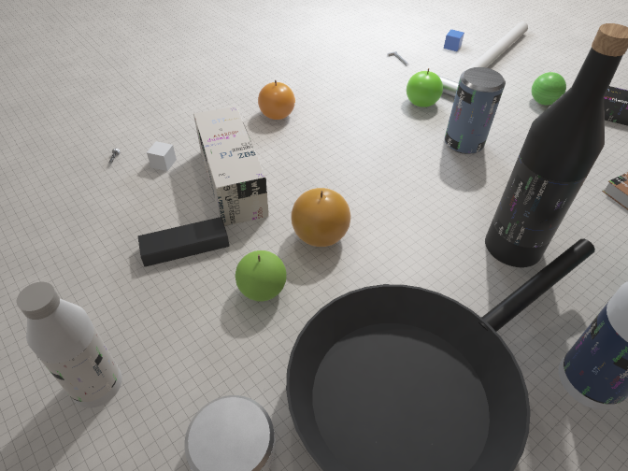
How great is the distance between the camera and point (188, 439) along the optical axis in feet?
1.52

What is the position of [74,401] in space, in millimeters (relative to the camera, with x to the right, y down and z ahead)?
(-254, 176, 521)

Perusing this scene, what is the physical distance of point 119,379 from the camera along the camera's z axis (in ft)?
1.74

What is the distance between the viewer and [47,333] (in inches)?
16.71

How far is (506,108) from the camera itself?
90.2 centimetres

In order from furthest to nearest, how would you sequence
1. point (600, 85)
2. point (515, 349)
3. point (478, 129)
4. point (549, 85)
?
point (549, 85)
point (478, 129)
point (515, 349)
point (600, 85)

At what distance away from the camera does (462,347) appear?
22.19 inches

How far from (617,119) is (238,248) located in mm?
698

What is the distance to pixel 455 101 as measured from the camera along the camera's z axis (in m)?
0.77

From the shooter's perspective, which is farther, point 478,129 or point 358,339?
point 478,129

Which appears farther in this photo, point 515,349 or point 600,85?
point 515,349

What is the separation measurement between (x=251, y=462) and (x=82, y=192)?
0.49 meters

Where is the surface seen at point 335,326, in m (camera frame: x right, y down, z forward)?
(0.025, 0.104, 0.567)

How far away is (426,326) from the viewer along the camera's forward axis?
22.96 inches

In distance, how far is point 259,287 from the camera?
1.885ft

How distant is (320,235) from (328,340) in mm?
137

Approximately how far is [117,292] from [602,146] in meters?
0.58
